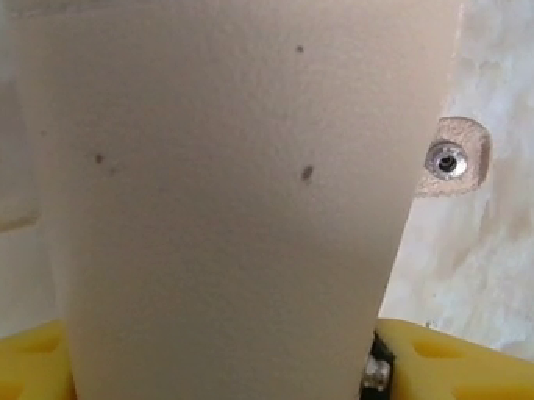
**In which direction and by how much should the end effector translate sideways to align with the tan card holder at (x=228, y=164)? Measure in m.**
0.001 metres left

